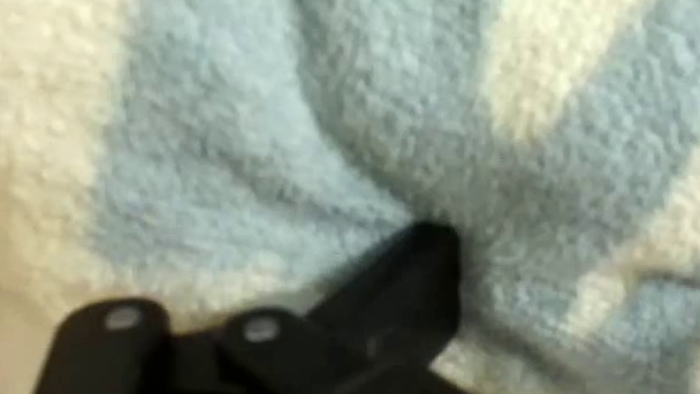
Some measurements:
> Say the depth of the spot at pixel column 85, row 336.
About 115 millimetres.
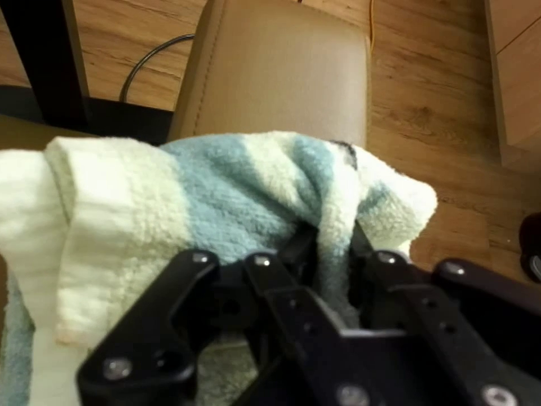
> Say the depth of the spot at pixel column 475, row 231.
About 1128 millimetres.
